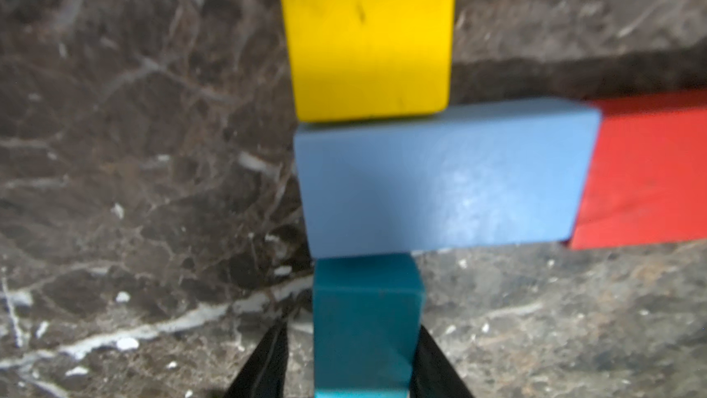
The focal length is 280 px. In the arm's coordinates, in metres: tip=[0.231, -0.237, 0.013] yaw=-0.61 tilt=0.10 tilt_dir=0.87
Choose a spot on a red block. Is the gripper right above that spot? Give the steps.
Red block: pixel (666, 177)
Going straight down, the gripper lands at: (342, 336)
Error right in the picture ≈ 0.066 m
Error up in the picture ≈ 0.062 m
Picture right, in the arm's axes = (cos(yaw), sin(yaw)) = (cos(-0.61), sin(-0.61)) = (0.820, -0.573)
Picture up, in the arm's axes = (-sin(yaw), cos(yaw)) = (0.573, 0.820)
Move = error right × picture right + error up × picture up = 0.066 × (0.820, -0.573) + 0.062 × (0.573, 0.820) = (0.090, 0.013) m
Target = tip + move = (0.231, -0.237) + (0.090, 0.013) = (0.321, -0.224) m
Length of the move = √(0.090² + 0.013²) = 0.091 m
Lined up (within 0.02 m)? 0.091 ≥ 0.02, so no
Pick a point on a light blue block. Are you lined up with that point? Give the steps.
Light blue block: pixel (470, 175)
Going straight down, the gripper lands at: (342, 336)
Error right in the picture ≈ 0.026 m
Error up in the picture ≈ 0.062 m
Picture right, in the arm's axes = (cos(yaw), sin(yaw)) = (cos(-0.61), sin(-0.61)) = (0.820, -0.573)
Picture up, in the arm's axes = (-sin(yaw), cos(yaw)) = (0.573, 0.820)
Move = error right × picture right + error up × picture up = 0.026 × (0.820, -0.573) + 0.062 × (0.573, 0.820) = (0.057, 0.036) m
Target = tip + move = (0.231, -0.237) + (0.057, 0.036) = (0.288, -0.201) m
Length of the move = √(0.057² + 0.036²) = 0.067 m
Lined up (within 0.02 m)? 0.067 ≥ 0.02, so no
